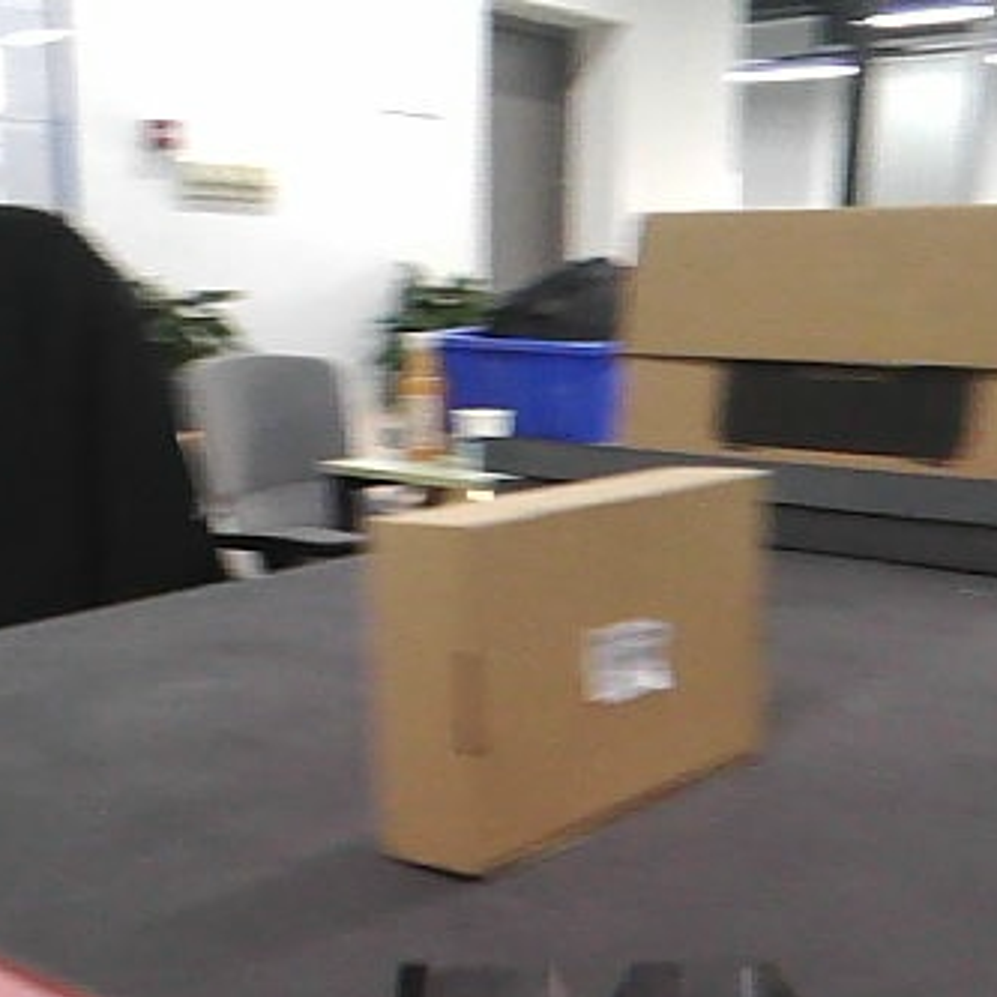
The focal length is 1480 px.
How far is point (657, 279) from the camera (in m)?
1.32
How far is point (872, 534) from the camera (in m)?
1.11
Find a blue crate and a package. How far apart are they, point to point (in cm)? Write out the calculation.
Blue crate: pixel (480, 360), depth ≈ 208.6 cm
Package: pixel (567, 636), depth ≈ 61.8 cm
Offset in the image plane ≈ 44.8 cm
Depth offset = 208.6 - 61.8 = 146.8 cm
Straight-line distance = √(offset in the image plane² + depth offset²) = √(44.8² + 146.8²) = 153.5 cm
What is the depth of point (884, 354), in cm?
118.9
